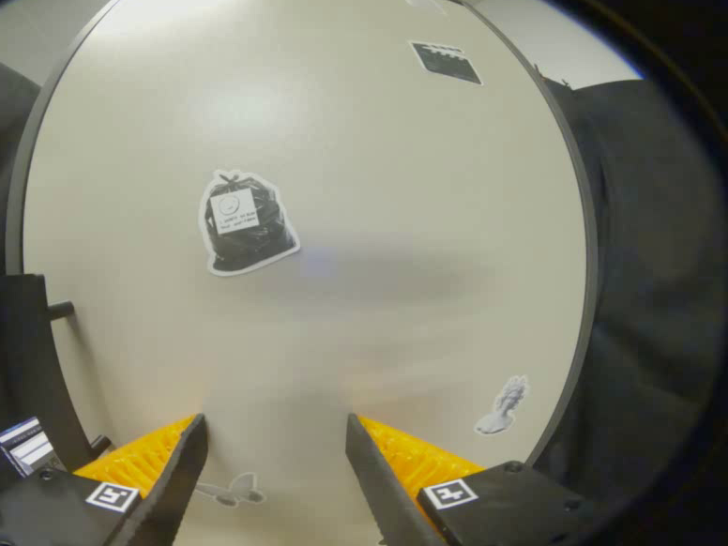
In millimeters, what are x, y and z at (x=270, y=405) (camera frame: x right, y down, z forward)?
(-43, 75, 133)

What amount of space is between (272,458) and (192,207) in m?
0.16

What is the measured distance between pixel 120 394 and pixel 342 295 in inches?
5.41

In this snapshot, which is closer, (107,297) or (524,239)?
(107,297)

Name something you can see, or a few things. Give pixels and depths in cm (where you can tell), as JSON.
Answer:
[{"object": "shoe cabinet door", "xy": [334, 304], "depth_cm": 13.9}, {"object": "dark bar handle", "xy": [32, 369]}, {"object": "small striped card", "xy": [24, 444]}]

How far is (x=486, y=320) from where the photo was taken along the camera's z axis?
157 millimetres

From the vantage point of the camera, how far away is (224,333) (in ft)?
0.42

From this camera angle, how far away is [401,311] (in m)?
0.15

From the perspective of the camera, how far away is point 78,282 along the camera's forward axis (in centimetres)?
11.1

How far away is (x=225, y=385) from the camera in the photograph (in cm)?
12.8

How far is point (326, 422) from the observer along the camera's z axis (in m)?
0.14

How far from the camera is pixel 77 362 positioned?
110 mm

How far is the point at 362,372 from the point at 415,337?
3.2 centimetres

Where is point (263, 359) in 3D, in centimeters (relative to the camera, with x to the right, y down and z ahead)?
(-4.6, 4.7, 13.2)

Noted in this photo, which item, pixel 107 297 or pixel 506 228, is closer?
pixel 107 297

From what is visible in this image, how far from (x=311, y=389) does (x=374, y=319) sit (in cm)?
4.9

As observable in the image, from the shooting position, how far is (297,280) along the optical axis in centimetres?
13.6
